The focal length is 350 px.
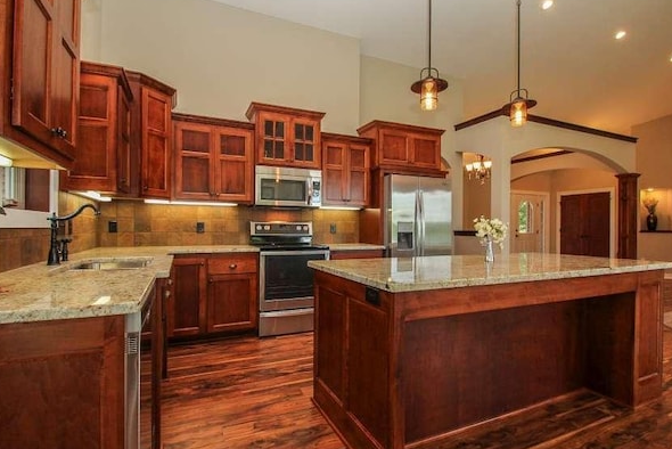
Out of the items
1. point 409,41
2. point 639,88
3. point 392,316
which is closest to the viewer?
point 392,316

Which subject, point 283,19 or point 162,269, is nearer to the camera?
point 162,269

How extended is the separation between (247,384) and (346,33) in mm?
4399

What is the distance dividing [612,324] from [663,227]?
812 cm

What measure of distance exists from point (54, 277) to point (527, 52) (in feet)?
21.0

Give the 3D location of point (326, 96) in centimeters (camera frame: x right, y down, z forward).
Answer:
(-13, -172, 465)

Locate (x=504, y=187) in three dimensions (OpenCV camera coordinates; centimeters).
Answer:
(243, -54, 502)

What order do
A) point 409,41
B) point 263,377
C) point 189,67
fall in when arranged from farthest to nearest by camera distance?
point 409,41 > point 189,67 > point 263,377

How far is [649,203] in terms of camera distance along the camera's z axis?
26.9 ft

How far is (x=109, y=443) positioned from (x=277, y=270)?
2586 millimetres

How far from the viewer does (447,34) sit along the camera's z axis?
4864 millimetres

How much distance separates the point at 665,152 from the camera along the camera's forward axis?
25.7ft

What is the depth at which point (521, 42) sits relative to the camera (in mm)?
5141

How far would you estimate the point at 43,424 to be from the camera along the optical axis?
3.30ft

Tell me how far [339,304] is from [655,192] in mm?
9680

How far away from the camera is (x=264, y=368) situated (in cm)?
284

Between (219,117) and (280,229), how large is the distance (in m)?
1.48

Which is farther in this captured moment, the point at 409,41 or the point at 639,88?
the point at 639,88

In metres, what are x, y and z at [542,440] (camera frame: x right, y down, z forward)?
(1.13, 1.18, 1.91)

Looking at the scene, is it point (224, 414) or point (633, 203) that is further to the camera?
point (633, 203)

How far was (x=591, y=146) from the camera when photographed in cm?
641

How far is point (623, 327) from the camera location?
7.45ft

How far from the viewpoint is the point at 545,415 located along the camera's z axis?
2.17 metres
